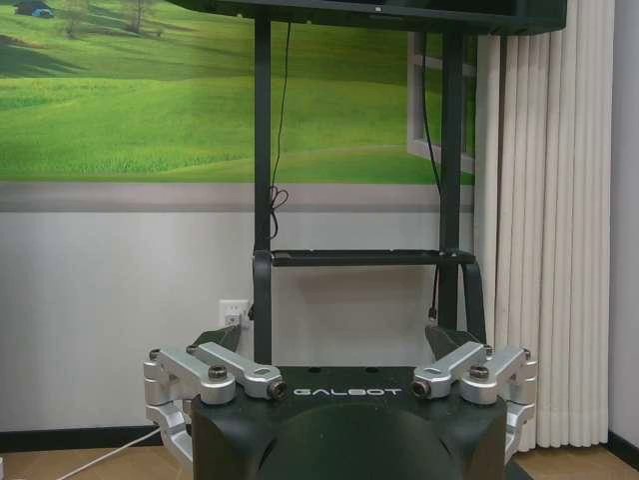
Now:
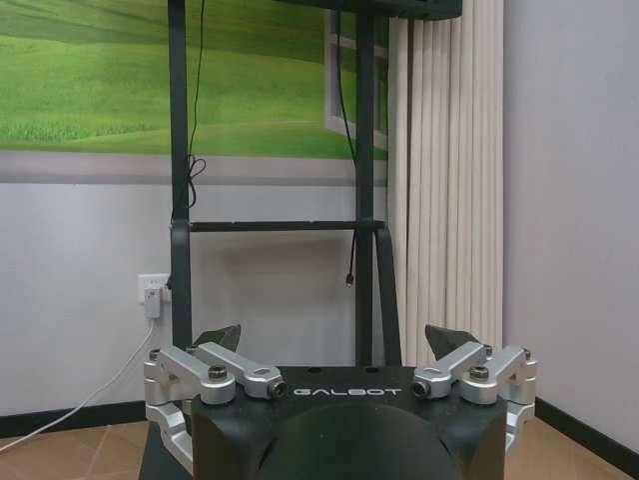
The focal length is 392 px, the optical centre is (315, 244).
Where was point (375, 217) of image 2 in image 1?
[461, 245]
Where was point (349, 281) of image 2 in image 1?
[432, 315]
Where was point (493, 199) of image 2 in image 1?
[599, 228]
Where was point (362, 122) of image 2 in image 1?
[449, 146]
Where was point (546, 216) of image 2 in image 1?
out of view
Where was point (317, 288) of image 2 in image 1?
[395, 318]
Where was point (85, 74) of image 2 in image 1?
[176, 108]
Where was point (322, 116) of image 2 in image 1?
[405, 140]
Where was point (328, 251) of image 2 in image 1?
[409, 280]
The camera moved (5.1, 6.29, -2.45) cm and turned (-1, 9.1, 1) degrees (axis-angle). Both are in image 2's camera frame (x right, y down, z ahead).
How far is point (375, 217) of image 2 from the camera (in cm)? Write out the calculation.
In image 1: (461, 245)
Lens distortion: small
Corrected for the turn = (461, 245) rotated by (1, -9.1, -1) degrees = (393, 236)
Shift in y = 236 - 217 = 19 px
Pixels from centre = 236 - 244 = -8 px
Depth = (focal length * move down - pixels from centre * move ahead) / shift = (392 * 6.29 - (-8) * (-2.45)) / 19 = (2465.68 - 19.6) / 19 = 2446.08 / 19 = 128.7 cm
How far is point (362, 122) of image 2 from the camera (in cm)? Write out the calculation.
In image 1: (449, 146)
Lens distortion: small
Corrected for the turn = (449, 146) rotated by (1, -9.1, -1) degrees = (381, 141)
Shift in x = 381 - 362 = 19 px
Pixels from centre = 381 - 315 = 66 px
Depth = (focal length * move right - pixels from centre * move ahead) / shift = (392 * 5.1 - 66 * (-2.45)) / 19 = (1999.2 - (-161.7)) / 19 = 2160.9 / 19 = 113.7 cm
